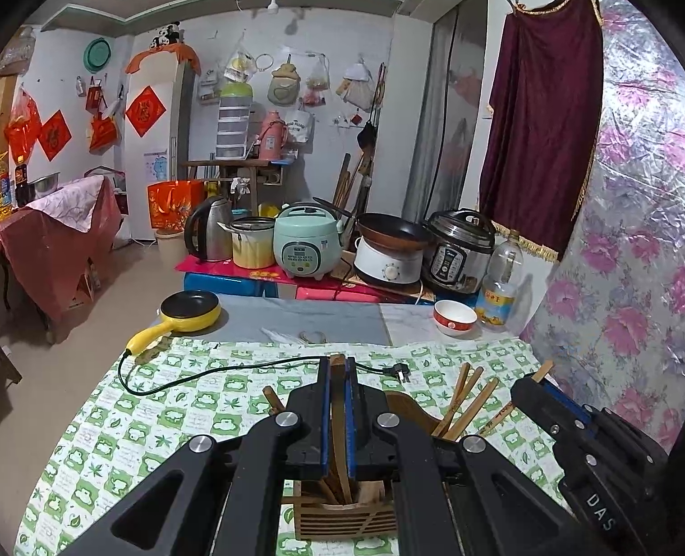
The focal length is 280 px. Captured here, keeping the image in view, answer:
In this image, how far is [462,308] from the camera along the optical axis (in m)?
0.71

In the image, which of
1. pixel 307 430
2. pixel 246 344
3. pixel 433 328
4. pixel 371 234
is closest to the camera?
pixel 307 430

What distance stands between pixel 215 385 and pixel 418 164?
7.003 ft

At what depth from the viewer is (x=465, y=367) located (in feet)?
0.70

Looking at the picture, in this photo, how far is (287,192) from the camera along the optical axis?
230.1 centimetres

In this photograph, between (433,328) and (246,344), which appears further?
(433,328)

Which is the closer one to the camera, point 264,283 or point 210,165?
point 264,283

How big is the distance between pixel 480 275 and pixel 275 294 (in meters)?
0.68

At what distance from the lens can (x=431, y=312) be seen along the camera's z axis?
77.8cm

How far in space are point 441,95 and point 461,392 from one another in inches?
91.70

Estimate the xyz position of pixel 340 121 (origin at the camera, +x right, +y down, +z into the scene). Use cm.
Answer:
(-1.3, -128.4, 202.1)

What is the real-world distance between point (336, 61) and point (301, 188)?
117.5 centimetres

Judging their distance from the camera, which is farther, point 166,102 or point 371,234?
point 166,102

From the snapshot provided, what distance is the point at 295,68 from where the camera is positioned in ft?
5.78

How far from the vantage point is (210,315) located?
576 mm

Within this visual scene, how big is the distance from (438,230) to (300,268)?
468mm

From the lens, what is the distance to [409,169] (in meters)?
2.06

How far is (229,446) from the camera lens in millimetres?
68

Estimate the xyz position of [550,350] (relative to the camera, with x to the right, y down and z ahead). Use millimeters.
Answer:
(574, 187, 587)

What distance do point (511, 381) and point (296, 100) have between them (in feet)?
7.54

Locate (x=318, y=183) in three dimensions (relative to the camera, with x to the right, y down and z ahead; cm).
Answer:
(-20.5, -81.1, 227.9)

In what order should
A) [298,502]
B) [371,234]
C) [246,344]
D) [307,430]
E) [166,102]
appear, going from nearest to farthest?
[307,430]
[298,502]
[246,344]
[371,234]
[166,102]

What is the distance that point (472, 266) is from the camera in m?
0.84
